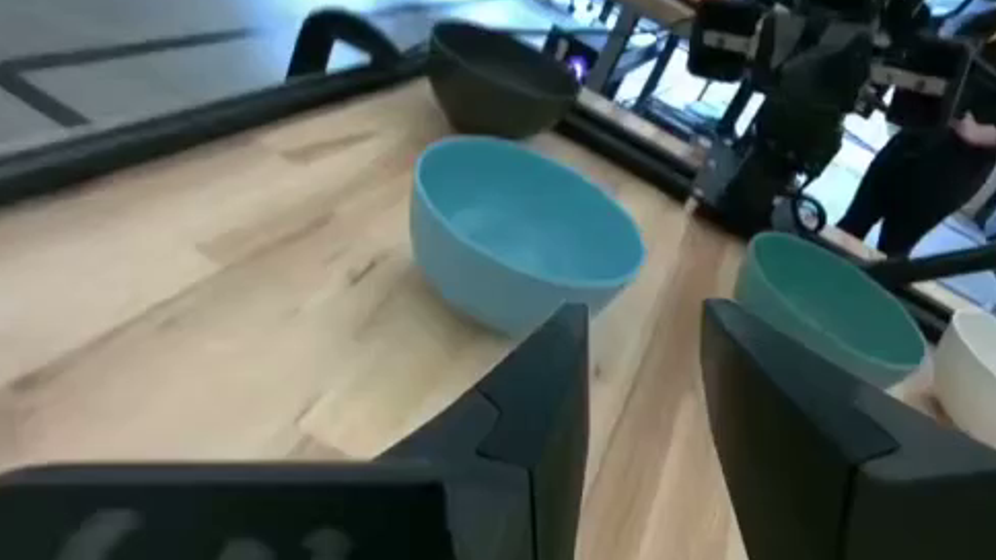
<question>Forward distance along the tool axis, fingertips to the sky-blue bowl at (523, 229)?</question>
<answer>34.0 cm</answer>
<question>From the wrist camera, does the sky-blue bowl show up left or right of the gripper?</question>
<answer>left</answer>
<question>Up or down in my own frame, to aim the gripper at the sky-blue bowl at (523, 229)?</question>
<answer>down</answer>
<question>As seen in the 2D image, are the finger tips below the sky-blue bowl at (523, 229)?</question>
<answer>yes</answer>
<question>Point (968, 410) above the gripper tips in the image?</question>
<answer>no</answer>
